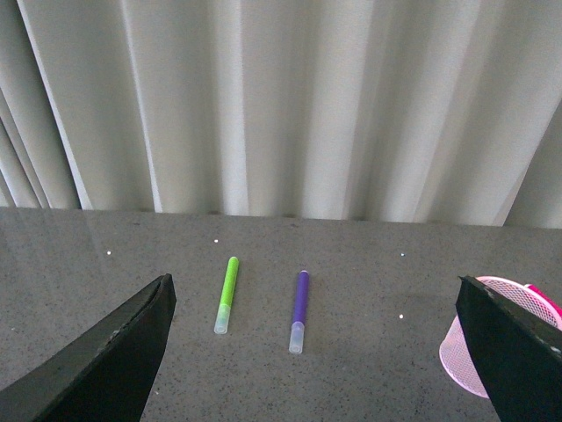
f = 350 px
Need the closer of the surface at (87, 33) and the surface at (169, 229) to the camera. the surface at (87, 33)
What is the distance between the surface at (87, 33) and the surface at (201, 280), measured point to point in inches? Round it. 16 inches
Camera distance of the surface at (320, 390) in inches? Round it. 15 inches
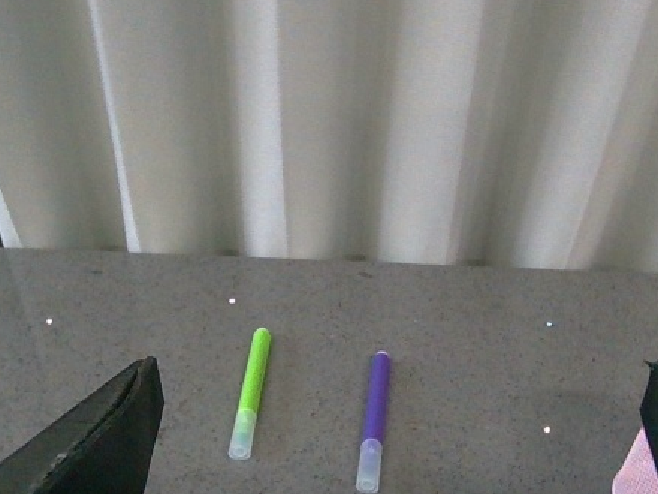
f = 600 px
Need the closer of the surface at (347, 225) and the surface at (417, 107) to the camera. the surface at (417, 107)
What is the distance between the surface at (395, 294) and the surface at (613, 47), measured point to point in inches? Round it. 12 inches
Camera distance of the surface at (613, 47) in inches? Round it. 21 inches
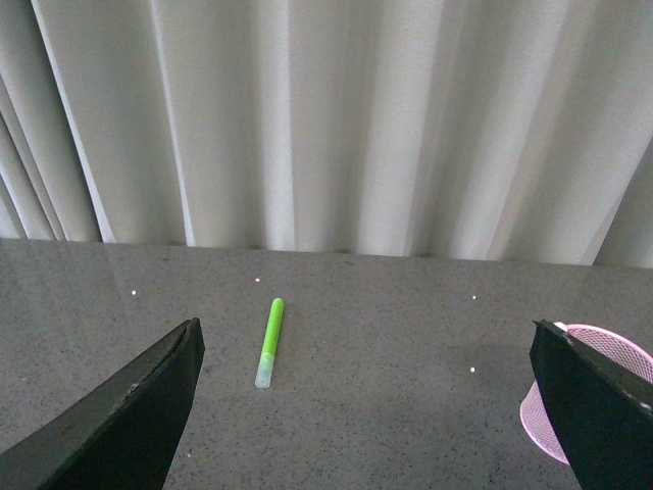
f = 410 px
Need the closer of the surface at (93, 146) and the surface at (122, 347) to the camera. the surface at (122, 347)
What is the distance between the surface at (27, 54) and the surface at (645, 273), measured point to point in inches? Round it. 37 inches
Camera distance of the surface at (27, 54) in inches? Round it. 20 inches
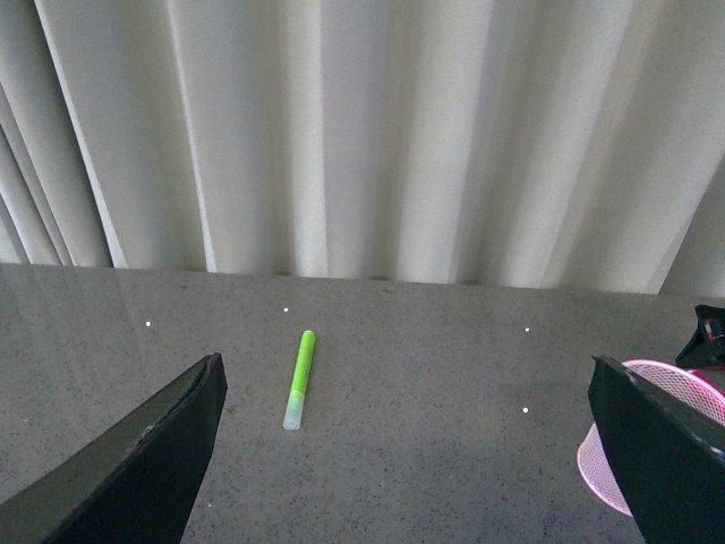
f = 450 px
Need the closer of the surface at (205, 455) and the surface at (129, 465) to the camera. the surface at (129, 465)
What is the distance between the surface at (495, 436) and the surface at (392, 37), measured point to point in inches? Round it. 17 inches
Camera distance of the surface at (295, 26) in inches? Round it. 19 inches
